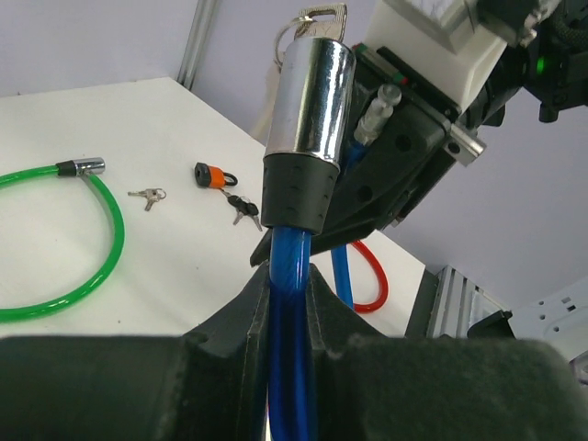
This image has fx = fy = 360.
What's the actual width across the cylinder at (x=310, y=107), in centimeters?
2.4 cm.
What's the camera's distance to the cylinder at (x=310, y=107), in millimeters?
112 mm.
